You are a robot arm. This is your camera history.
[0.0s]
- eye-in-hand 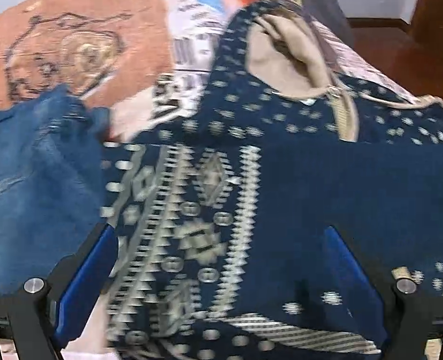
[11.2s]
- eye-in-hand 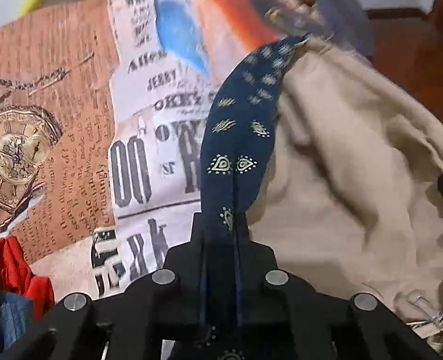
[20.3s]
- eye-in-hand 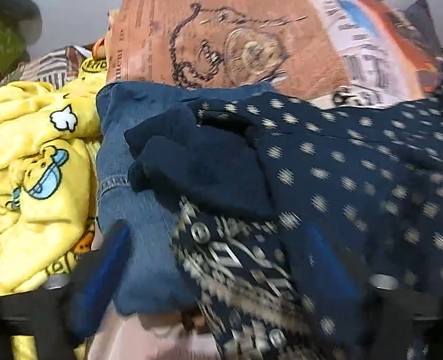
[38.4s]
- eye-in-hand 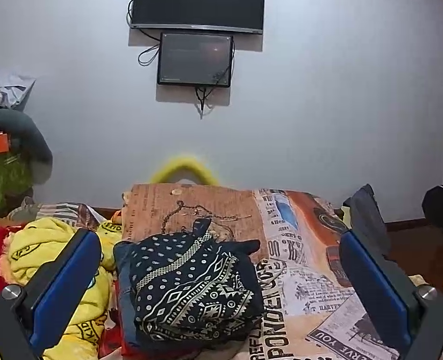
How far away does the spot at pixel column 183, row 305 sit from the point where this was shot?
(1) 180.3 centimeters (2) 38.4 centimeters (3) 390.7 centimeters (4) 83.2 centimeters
2
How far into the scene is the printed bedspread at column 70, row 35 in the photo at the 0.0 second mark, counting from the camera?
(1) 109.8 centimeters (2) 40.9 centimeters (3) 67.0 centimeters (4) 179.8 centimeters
2
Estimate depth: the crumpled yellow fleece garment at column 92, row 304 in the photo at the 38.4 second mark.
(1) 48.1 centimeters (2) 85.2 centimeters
1
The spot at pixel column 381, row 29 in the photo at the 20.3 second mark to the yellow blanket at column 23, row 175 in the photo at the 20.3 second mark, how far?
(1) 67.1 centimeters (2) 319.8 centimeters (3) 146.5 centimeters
1
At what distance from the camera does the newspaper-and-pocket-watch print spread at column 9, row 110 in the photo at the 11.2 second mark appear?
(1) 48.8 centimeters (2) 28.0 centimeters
2
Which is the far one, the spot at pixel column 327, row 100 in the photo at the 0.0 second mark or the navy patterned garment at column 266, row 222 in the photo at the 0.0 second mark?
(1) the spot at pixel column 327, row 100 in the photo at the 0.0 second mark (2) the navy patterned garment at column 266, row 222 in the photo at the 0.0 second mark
1
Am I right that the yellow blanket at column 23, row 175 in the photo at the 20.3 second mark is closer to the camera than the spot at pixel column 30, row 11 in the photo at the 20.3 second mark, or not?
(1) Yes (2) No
1
